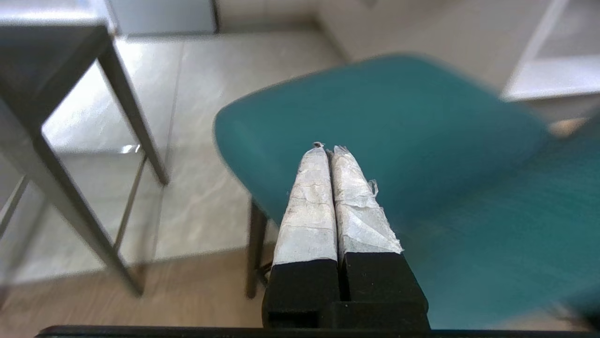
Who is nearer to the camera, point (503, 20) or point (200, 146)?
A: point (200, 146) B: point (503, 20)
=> B: point (503, 20)
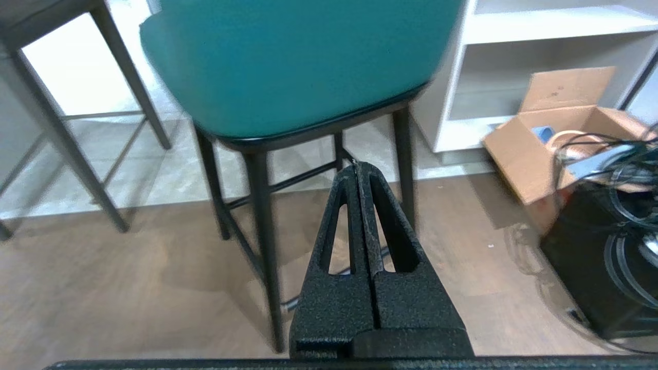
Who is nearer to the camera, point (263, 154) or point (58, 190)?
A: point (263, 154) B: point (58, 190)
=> A: point (263, 154)
